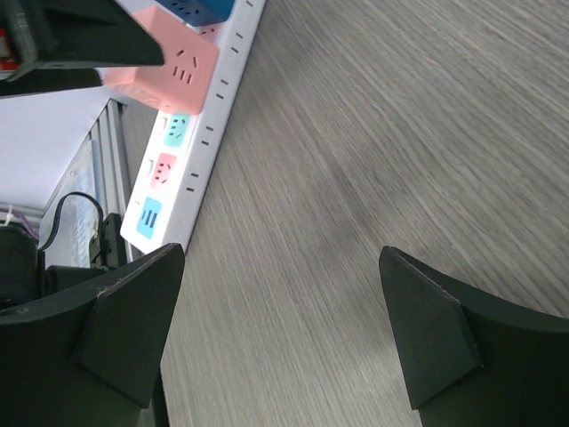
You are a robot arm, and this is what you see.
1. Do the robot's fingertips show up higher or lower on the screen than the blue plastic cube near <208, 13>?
Lower.
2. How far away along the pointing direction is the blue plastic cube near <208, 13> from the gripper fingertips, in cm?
22.6 cm.
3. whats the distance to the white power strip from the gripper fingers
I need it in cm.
18.3 cm.
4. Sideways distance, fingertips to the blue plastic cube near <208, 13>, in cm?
6.2 cm left.
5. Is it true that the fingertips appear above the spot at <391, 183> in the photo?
No.
